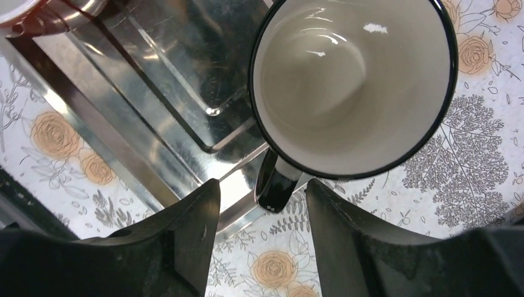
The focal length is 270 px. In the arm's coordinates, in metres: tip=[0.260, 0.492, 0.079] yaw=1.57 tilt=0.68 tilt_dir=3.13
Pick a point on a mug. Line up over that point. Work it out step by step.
Mug: pixel (53, 20)
Where the gripper would land: (263, 184)
Error right in the image ≈ -0.123 m
Error up in the image ≈ 0.093 m
Image right, in the arm's axes = (cos(yaw), sin(yaw)) = (cos(1.57), sin(1.57)) = (0.001, 1.000)
Image up, in the arm's axes = (-sin(yaw), cos(yaw)) = (-1.000, 0.001)
Move = error right × image right + error up × image up = -0.123 × (0.001, 1.000) + 0.093 × (-1.000, 0.001) = (-0.093, -0.123) m
New position = tip + move = (0.260, 0.492) + (-0.093, -0.123) = (0.167, 0.369) m
Distance to move = √((-0.093)² + (-0.123)²) = 0.154 m
Lined up already (within 0.02 m)? 0.154 ≥ 0.02, so no
